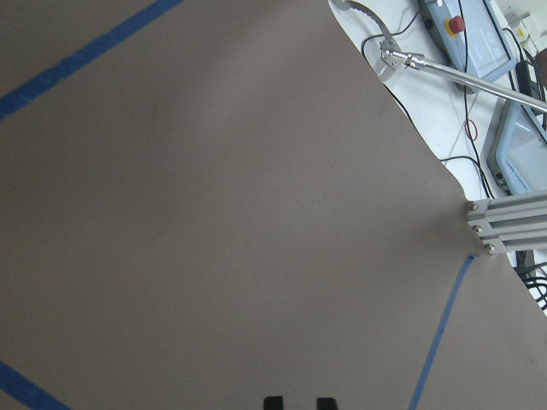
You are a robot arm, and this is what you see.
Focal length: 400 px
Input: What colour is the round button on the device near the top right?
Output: Red
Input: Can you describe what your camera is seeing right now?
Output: I'm looking at a mostly bare, brownish-grey surface with a few strips of blue tape or blue lines on it. Beyond its edge at the upper right are a metal rod, a grooved metal beam, cables and a couple of grey-blue devices with screens, one of which has a red button. Two small dark tips, probably my gripper's, show at the bottom edge.
Input: Estimate how far the point at <255, 231> lies from the aluminium post at <513, 218> in the physical scene. Measure in metres.
Output: 0.297
Input: Camera-wise, the aluminium post at <513, 218> or the point at <126, 35>, which is closer?
Output: point at <126, 35>
Input: Who's farther from the camera here, the point at <231, 270> or the point at <441, 138>?
Output: point at <441, 138>
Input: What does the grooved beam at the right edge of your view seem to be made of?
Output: Metal, probably aluminium
